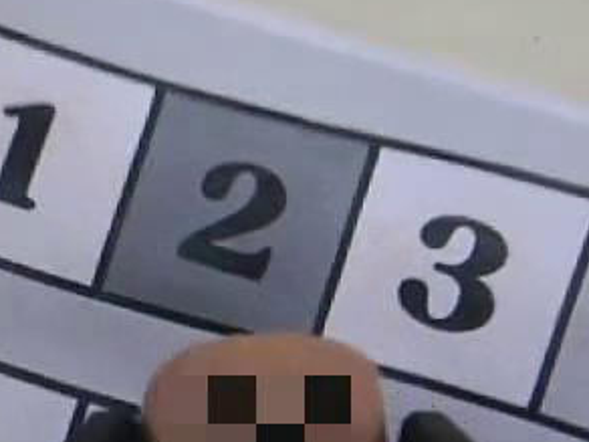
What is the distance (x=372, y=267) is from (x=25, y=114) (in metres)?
0.078

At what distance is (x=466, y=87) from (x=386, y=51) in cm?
1.8

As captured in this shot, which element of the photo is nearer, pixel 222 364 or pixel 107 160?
pixel 222 364

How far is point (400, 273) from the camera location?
20.2 centimetres

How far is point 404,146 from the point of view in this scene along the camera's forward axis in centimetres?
20.4

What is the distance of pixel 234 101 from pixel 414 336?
6.0 cm

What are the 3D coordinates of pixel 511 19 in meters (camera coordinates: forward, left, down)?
(0.207, -0.044, -0.041)

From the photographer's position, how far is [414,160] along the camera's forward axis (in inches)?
8.02

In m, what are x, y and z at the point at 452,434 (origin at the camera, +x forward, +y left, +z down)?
(0.110, -0.017, 0.024)

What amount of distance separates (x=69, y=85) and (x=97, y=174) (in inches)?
0.76

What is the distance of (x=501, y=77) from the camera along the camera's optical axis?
205 mm

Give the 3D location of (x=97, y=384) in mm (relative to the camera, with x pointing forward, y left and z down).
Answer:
(199, 40, 33)

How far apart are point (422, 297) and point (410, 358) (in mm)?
12

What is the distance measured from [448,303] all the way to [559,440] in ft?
0.113

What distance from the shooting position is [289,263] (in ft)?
0.662

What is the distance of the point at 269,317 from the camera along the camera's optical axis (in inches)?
7.91

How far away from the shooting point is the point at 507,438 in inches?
7.84

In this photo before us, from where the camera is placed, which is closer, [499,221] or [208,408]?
[208,408]

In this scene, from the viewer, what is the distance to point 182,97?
0.204 meters

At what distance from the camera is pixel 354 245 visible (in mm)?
202

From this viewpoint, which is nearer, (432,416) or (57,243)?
(432,416)
